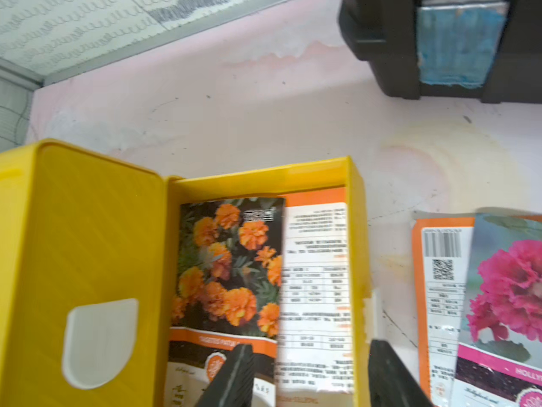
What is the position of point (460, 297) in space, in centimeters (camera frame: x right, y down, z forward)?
(16.3, 7.5, 23.0)

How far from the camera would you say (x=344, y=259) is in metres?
0.21

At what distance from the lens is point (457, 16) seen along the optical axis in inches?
5.83

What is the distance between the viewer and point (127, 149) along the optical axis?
0.49 m

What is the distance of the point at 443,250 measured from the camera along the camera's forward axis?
0.24 metres

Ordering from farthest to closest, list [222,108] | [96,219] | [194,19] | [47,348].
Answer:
[194,19], [222,108], [96,219], [47,348]

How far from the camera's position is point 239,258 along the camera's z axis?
246 millimetres

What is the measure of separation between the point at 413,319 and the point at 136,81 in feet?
1.72

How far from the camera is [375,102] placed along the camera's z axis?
298 millimetres

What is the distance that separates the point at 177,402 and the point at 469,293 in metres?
0.26

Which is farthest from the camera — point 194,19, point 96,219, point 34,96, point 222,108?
point 34,96

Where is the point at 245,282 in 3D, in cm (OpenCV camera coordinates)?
(-1.9, 5.9, 24.0)

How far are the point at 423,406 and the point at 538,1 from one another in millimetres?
180

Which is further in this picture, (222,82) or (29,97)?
(29,97)

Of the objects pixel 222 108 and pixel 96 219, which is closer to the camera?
pixel 96 219

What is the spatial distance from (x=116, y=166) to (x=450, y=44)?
8.57 inches

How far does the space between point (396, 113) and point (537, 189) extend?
13.9 cm

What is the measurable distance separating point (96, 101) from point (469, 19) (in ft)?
1.95

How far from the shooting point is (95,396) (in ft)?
0.54

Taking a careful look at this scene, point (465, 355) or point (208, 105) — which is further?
point (208, 105)

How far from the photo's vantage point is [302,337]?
217 mm

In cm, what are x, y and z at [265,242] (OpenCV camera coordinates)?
(-0.3, 2.9, 23.8)

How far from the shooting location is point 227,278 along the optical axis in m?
0.25
